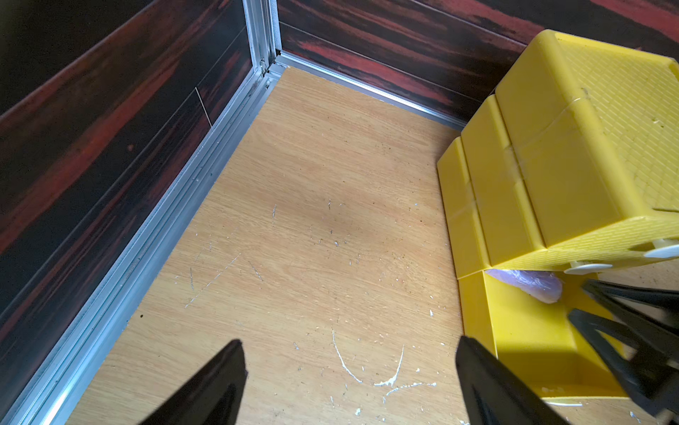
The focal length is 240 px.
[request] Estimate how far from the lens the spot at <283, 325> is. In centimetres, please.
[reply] 30.1 cm.
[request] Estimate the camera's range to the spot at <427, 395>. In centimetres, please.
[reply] 29.8 cm.
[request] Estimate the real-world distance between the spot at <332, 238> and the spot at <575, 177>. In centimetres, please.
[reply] 27.4 cm.
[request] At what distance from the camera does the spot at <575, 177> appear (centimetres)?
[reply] 20.3 cm.
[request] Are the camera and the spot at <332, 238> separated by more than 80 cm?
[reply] No.
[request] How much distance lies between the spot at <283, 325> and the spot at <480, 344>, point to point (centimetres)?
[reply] 26.4 cm.
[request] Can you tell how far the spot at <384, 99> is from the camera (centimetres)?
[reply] 49.8 cm.
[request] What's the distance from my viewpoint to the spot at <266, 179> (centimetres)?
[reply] 37.6 cm.
